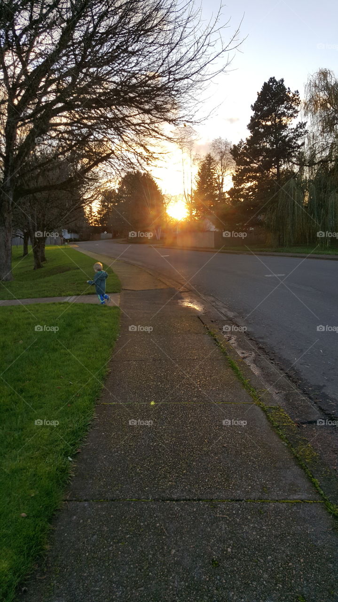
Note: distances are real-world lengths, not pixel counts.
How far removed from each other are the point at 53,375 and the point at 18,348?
1387 millimetres

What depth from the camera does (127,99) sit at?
884cm

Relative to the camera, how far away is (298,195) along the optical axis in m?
26.1

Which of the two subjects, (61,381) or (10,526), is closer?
(10,526)

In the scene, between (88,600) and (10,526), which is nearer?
(88,600)

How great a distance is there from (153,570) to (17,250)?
2126 inches

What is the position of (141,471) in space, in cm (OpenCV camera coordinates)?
(-21, 129, 275)

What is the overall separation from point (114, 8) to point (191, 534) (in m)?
8.91

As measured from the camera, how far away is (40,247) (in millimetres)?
24031

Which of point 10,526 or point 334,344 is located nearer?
point 10,526

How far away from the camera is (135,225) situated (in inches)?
2431

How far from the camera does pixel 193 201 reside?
53.2 m

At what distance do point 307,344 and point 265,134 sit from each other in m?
35.3

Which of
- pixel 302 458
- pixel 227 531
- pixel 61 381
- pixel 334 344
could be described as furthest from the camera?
pixel 334 344

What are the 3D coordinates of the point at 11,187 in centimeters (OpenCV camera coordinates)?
(-550, -395, 1261)

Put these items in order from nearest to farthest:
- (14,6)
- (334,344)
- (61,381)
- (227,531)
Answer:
(227,531) → (61,381) → (334,344) → (14,6)

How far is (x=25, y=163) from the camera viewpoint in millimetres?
12836

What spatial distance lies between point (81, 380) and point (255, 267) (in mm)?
13659

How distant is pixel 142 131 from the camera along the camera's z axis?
381 inches

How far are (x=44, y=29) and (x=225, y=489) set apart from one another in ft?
28.7

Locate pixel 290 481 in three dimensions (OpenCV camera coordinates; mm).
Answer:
(866, 1290, 2586)

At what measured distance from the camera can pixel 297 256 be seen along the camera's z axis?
22.4 m

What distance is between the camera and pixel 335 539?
210 cm
